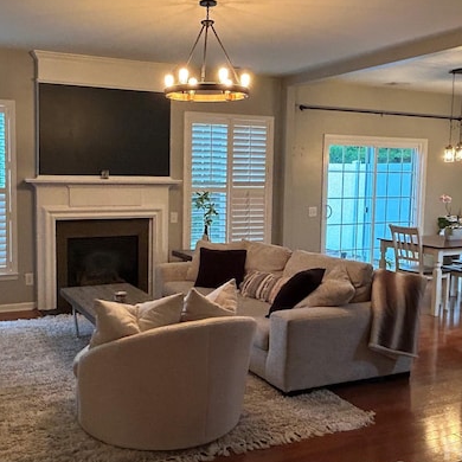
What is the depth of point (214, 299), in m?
2.908
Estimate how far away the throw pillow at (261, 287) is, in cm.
471.9
